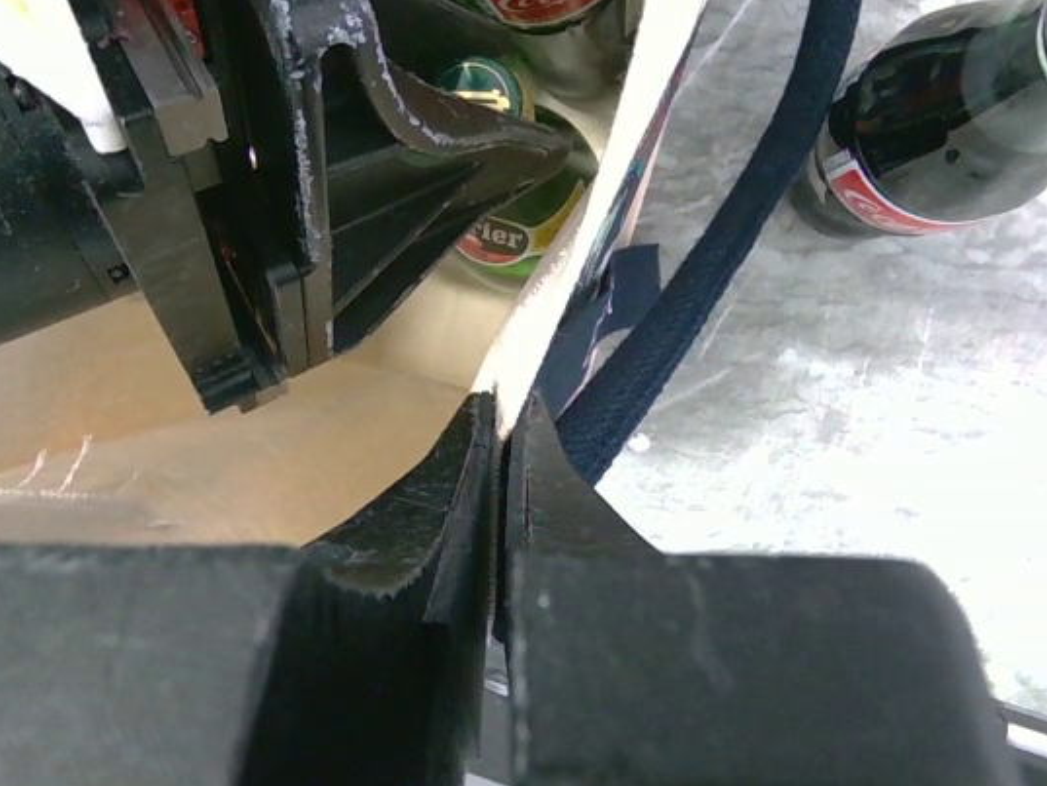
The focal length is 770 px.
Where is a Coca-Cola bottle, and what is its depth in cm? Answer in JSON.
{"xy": [989, 94], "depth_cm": 15.0}
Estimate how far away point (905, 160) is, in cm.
18.8
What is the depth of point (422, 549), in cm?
7.7
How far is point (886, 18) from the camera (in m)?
0.33
